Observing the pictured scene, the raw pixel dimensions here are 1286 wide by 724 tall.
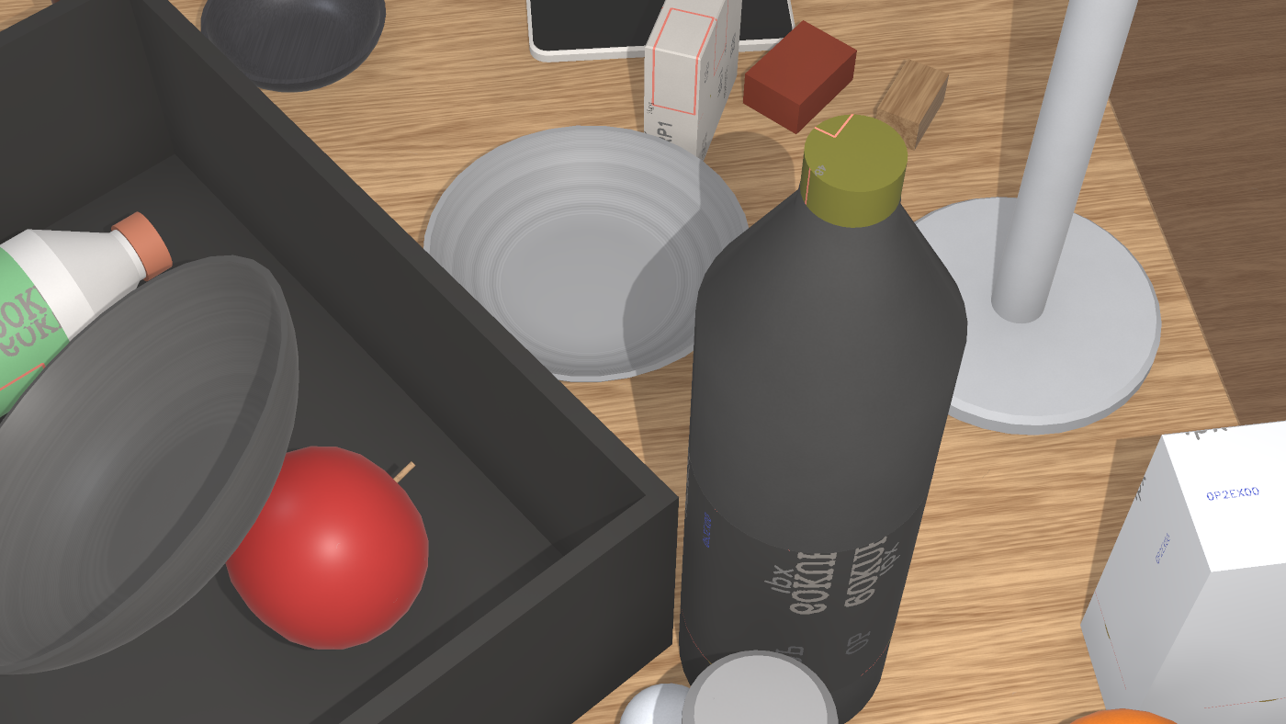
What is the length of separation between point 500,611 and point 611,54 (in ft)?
1.346

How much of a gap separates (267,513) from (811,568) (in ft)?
0.708

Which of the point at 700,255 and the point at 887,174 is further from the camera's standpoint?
the point at 700,255

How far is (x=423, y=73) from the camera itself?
98.4 cm

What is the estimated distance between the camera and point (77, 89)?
2.862ft

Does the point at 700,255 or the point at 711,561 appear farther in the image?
the point at 700,255

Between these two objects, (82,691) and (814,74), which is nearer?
(82,691)

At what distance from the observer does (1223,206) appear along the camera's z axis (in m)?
2.093

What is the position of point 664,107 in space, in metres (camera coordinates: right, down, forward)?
(0.010, -0.123, 0.902)

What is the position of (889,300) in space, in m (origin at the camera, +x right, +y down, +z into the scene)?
(0.074, -0.018, 0.560)

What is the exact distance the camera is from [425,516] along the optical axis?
822 mm

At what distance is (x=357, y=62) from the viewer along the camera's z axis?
3.131ft

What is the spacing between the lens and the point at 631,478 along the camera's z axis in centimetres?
69.7

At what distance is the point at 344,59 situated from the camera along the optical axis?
0.983 metres

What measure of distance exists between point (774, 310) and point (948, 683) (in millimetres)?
276

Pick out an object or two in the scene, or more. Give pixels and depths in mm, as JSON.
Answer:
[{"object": "bowl", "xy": [587, 245], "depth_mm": 911}]

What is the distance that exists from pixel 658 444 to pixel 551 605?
0.185 meters

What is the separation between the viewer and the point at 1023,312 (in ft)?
2.842
